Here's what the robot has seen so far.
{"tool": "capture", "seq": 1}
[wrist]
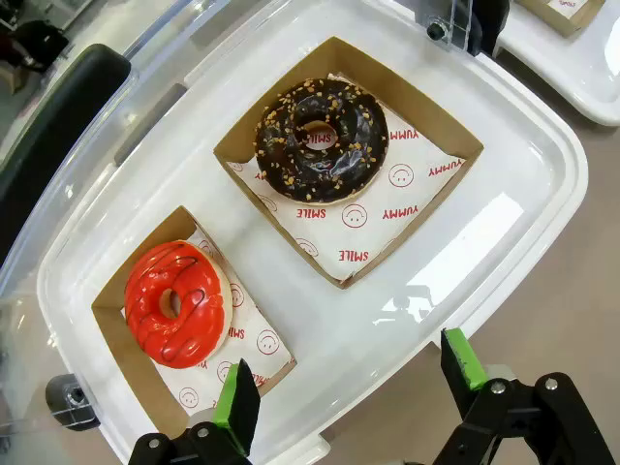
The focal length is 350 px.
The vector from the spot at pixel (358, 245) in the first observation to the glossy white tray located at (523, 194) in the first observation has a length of 12.4 cm.
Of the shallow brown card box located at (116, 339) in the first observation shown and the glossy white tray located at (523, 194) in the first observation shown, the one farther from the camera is the shallow brown card box.
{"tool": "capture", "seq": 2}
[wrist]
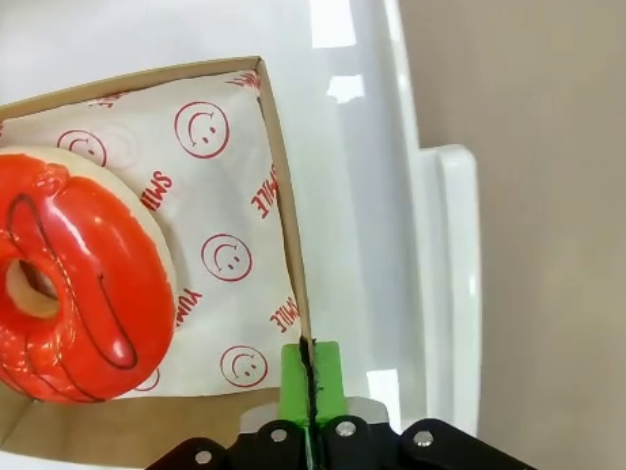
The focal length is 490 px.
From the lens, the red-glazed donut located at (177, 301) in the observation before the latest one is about 24.5 cm away.
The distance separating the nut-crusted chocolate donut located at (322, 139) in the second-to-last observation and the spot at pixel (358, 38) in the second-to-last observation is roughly 10.1 cm.
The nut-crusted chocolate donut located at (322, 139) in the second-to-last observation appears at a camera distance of 23.8 cm.
